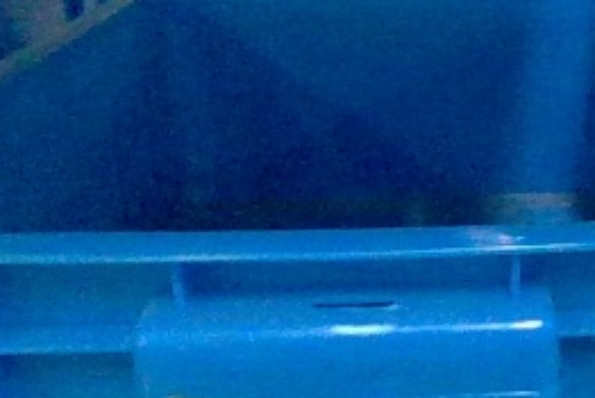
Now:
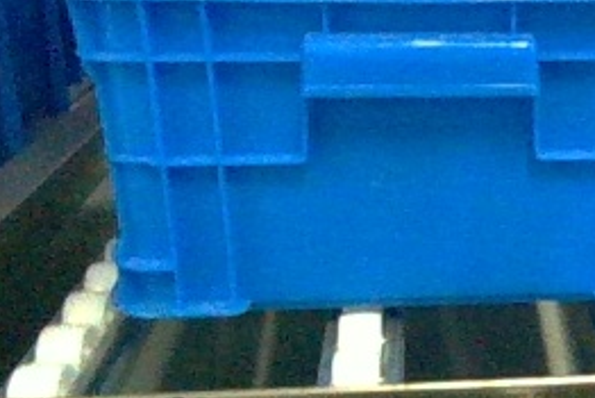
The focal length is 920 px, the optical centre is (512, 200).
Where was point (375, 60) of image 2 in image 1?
[267, 360]
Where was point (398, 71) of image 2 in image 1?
[309, 377]
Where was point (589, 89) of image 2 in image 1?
out of view
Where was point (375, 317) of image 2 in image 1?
out of view
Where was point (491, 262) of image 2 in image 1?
out of view
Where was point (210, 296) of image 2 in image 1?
out of view
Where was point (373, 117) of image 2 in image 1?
out of view
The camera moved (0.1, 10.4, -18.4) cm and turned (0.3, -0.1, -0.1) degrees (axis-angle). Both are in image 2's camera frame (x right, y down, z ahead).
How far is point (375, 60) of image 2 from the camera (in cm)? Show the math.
Match in image 1: (267, 360)
Lens distortion: small
Corrected for the turn = (267, 360) rotated by (-0.3, 0.1, 0.1) degrees = (268, 364)
Parallax in y = 364 − 60 = 304 px
Pixels from centre = 364 − 200 = 164 px
Depth = (focal length × move down − pixels from centre × move ahead) ÷ parallax = (920 × 10.4 − 164 × (-18.4)) ÷ 304 = (9568 − (-3017.6)) ÷ 304 = 12585.6 ÷ 304 = 41.4 cm
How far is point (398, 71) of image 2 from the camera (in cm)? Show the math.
Match in image 1: (309, 377)
Lens distortion: small
Corrected for the turn = (309, 377) rotated by (-0.3, 0.1, 0.1) degrees = (310, 382)
Parallax in y = 382 − 71 = 311 px
Pixels from centre = 382 − 200 = 182 px
Depth = (focal length × move down − pixels from centre × move ahead) ÷ parallax = (920 × 10.4 − 182 × (-18.4)) ÷ 311 = (9568 − (-3348.8)) ÷ 311 = 12916.8 ÷ 311 = 41.5 cm
